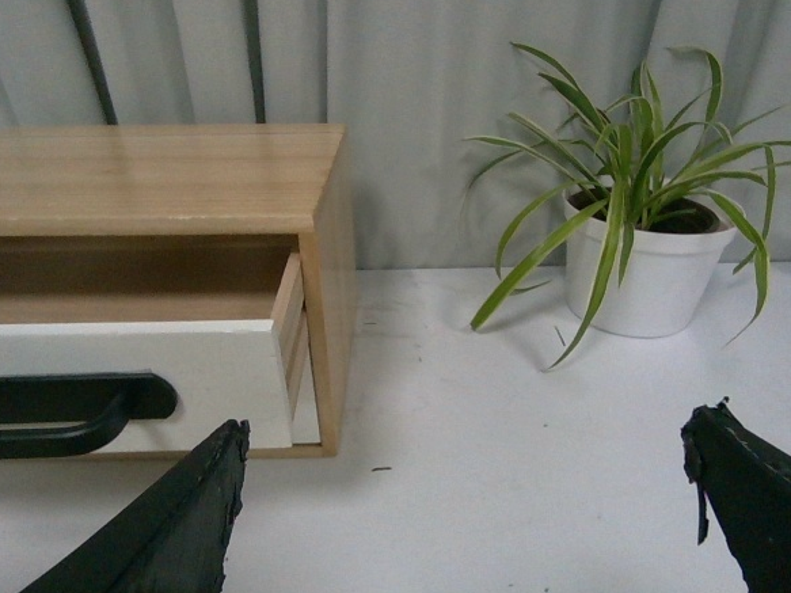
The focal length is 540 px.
lateral correction for the black handle seen at (63, 414)	Left
the black handle seen at (63, 414) depth along approach from fingertips	0.124m
